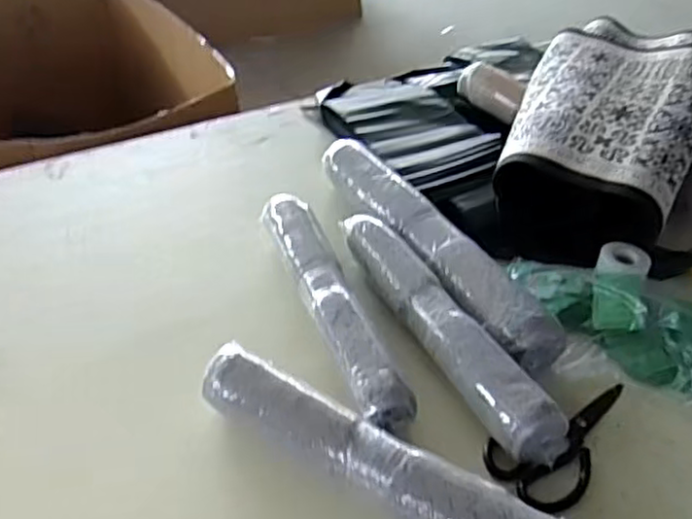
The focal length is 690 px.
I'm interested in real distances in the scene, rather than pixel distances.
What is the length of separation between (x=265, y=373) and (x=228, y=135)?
59.4 cm

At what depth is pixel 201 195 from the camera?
3.540ft

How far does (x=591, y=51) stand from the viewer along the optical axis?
3.669 feet

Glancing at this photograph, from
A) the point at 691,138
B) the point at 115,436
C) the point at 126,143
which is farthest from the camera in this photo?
the point at 126,143

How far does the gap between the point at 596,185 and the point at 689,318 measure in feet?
0.642

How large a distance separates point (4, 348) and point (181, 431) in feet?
0.874

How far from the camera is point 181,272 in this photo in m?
0.958

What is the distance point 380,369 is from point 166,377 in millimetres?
260

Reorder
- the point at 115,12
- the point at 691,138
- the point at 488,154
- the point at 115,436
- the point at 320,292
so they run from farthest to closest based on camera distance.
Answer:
1. the point at 115,12
2. the point at 488,154
3. the point at 691,138
4. the point at 320,292
5. the point at 115,436

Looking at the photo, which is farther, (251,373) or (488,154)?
(488,154)

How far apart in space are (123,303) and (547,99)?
0.683 m

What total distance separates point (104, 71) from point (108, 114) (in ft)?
0.403

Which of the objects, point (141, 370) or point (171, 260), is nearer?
point (141, 370)

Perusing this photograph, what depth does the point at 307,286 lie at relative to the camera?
86.6 centimetres

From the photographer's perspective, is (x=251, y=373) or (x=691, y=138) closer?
(x=251, y=373)

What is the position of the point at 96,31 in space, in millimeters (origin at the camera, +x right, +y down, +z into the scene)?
(-664, -608, 1826)

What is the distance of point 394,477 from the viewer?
0.658m

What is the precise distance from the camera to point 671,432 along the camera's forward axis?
769 millimetres

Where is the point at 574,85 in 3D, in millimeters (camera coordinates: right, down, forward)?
(353, -269, 1045)

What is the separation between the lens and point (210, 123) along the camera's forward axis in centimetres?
122.0

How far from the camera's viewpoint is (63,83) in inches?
73.81

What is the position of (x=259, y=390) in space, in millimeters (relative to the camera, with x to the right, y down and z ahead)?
(-89, 136, 724)

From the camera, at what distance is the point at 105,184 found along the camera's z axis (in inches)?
43.05
